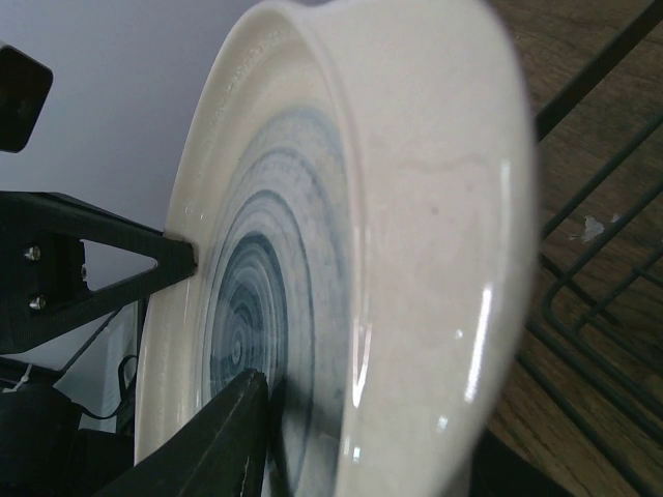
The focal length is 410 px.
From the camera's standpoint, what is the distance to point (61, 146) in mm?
480

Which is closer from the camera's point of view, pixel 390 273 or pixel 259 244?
pixel 390 273

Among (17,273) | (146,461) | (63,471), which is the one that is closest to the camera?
(146,461)

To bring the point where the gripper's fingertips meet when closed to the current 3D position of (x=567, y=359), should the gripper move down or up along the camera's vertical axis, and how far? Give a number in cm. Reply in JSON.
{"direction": "down", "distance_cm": 2.0}

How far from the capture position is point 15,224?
15.9cm

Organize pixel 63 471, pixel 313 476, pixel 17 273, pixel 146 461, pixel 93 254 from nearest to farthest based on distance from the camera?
pixel 146 461
pixel 313 476
pixel 17 273
pixel 63 471
pixel 93 254

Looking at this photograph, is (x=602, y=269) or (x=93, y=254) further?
(x=93, y=254)

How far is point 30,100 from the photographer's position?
0.597 ft

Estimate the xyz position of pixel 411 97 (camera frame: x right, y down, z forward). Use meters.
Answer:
(0.015, -0.027, 0.073)

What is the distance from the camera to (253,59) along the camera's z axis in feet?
0.433

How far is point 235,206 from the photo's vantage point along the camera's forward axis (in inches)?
6.13

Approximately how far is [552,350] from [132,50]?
49.9 cm

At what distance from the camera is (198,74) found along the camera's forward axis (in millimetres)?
486

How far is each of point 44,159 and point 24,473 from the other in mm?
357

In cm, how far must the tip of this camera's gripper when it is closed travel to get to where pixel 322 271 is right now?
2.9

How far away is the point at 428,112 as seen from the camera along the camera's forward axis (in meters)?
0.070

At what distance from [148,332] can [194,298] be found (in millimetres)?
30

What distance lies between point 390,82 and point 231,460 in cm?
7.4

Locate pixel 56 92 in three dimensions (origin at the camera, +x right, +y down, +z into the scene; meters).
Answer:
(-0.306, -0.175, 0.448)

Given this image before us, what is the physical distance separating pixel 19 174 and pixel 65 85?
0.416 ft

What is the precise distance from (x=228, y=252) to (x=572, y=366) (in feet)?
0.562

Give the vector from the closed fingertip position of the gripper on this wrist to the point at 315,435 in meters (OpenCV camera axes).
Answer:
(-0.005, 0.006, -0.009)

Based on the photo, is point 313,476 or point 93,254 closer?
point 313,476

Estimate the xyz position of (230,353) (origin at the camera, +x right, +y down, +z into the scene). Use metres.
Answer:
(-0.035, 0.037, 0.142)

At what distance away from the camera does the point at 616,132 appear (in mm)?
234

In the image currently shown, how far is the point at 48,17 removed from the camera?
1.345 feet

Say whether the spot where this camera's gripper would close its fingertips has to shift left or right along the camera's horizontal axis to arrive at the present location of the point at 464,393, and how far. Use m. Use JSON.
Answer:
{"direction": "right", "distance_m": 0.017}
